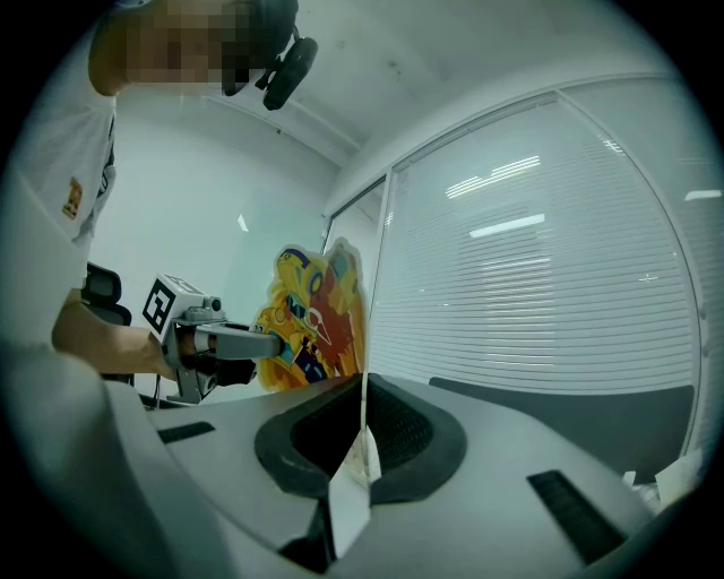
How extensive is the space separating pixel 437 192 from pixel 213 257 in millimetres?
1811

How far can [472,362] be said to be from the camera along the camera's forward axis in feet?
1.554

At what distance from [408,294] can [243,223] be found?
1.658 m

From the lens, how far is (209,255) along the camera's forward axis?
120.9cm

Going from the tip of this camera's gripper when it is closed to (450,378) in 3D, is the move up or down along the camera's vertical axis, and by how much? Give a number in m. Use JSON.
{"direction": "down", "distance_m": 0.246}

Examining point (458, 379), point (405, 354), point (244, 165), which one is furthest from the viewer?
point (244, 165)

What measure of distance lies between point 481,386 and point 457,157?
1100 mm

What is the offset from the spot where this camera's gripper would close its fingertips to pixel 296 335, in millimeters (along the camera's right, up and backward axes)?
(-64, 6, -62)

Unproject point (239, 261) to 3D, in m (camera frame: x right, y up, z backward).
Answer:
(-1.152, 0.260, -1.352)

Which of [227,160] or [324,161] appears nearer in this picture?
[227,160]

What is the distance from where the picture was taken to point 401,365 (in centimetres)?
67.0

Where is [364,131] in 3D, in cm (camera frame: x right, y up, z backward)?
(-0.3, 212.0, -180.3)

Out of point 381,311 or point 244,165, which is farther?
point 244,165

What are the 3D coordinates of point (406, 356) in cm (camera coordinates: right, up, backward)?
(17.1, -27.4, -66.6)

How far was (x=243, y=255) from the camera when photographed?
4.524 feet

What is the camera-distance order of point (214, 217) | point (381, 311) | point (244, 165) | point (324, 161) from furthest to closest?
point (324, 161) → point (244, 165) → point (214, 217) → point (381, 311)

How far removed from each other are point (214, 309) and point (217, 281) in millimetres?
1499

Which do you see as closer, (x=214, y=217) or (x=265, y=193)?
(x=214, y=217)

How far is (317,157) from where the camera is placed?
1990mm

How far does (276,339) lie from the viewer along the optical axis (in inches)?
6.59

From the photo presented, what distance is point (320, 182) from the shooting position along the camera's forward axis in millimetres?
1942

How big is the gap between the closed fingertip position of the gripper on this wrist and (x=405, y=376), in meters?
0.630

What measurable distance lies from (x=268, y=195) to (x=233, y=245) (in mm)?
675

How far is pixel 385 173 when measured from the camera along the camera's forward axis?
1.225 m

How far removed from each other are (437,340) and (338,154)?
8.537 ft

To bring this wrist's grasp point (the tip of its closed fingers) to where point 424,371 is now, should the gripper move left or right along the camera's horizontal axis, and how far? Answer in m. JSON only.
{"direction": "right", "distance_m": 0.230}

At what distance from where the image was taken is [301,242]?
1688mm
